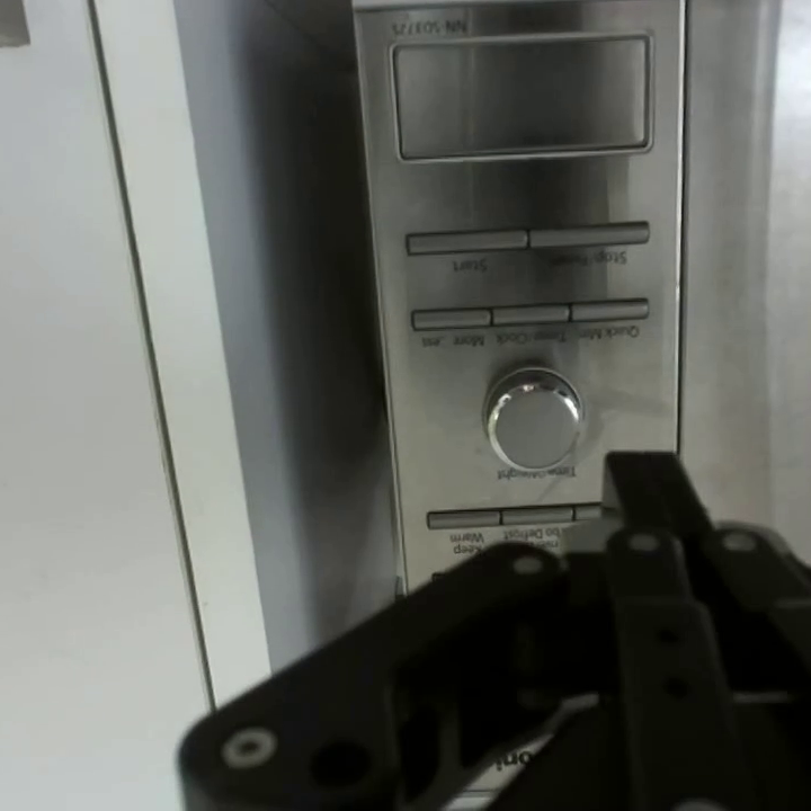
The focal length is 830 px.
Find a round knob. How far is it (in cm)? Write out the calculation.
Position in the image: (536, 424)
Edge pixels: (517, 470), (550, 370)
Size in the image = √((550 - 517)² + (470 - 370)²) = 105 px
Real size ≈ 3.0 cm
Depth = focal length · real size / size in the image = 830 · 3.0 / 105 = 23.7 cm
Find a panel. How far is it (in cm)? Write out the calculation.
Position in the image: (536, 193)
Edge pixels: (376, 294), (682, 294)
Size in the image = 682 - 376 = 306 px
Real size ≈ 8.6 cm
Depth = focal length · real size / size in the image = 830 · 8.6 / 306 = 23.3 cm
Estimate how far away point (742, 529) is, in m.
0.13
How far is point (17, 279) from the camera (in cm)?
21.5
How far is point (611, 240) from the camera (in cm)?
22.9
